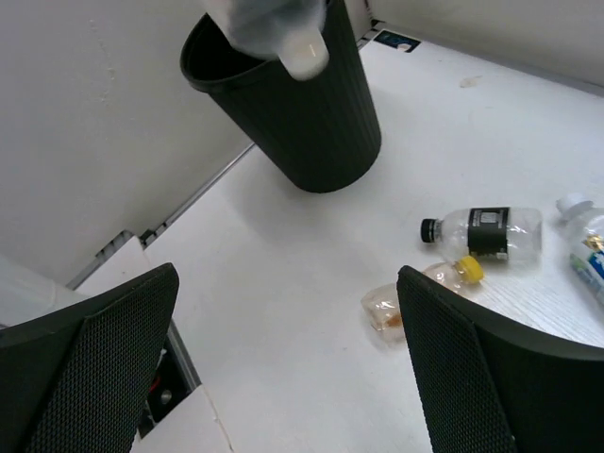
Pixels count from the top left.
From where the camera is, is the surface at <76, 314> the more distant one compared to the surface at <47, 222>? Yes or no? no
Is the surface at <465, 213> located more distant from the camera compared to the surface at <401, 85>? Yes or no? no
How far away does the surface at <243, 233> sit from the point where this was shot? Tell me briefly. Its depth is about 67.4 cm.
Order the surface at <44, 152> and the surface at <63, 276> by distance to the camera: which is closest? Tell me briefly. The surface at <44, 152> is nearer the lens.
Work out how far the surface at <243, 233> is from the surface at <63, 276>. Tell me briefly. Just about 44.7 cm.
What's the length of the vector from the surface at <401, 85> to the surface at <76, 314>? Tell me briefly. It's about 70.0 cm.
